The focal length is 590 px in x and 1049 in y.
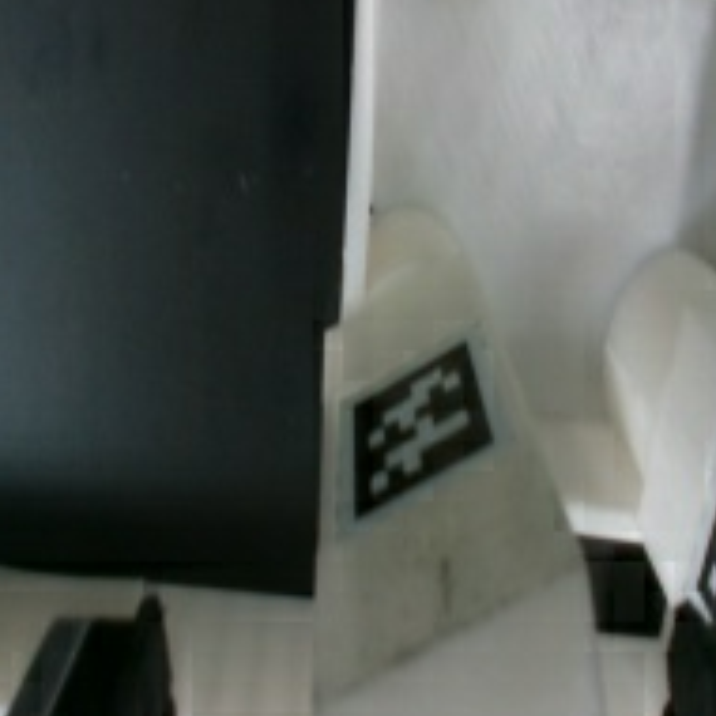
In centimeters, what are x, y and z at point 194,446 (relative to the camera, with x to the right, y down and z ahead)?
(-4.3, 1.3, 15.8)

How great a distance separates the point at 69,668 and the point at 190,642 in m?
0.09

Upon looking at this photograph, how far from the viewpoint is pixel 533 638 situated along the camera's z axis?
65 millimetres

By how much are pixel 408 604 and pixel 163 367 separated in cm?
10.1

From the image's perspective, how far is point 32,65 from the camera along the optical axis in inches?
5.35

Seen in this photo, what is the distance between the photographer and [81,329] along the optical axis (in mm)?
150

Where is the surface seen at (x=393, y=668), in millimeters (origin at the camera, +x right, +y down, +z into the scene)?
(4, 19, 65)

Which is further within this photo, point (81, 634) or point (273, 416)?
point (273, 416)

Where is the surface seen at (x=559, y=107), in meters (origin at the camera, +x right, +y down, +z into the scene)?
(0.048, -0.034, 0.140)

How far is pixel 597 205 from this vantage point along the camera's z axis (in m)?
0.15

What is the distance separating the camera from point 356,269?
0.394ft

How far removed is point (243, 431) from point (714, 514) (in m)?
0.11

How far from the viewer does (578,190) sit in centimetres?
14.5

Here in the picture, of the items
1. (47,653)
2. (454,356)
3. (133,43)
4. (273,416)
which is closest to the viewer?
(47,653)

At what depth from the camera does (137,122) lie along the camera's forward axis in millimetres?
139

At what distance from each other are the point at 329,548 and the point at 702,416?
0.08 m

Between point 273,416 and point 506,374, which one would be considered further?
point 273,416

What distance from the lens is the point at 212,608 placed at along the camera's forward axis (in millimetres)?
164

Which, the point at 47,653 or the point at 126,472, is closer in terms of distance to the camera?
the point at 47,653

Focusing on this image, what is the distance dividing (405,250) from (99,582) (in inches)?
3.92

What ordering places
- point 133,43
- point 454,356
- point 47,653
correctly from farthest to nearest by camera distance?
point 133,43 > point 454,356 > point 47,653

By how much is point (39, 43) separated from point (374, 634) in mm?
114

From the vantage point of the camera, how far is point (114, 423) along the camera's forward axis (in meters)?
0.16
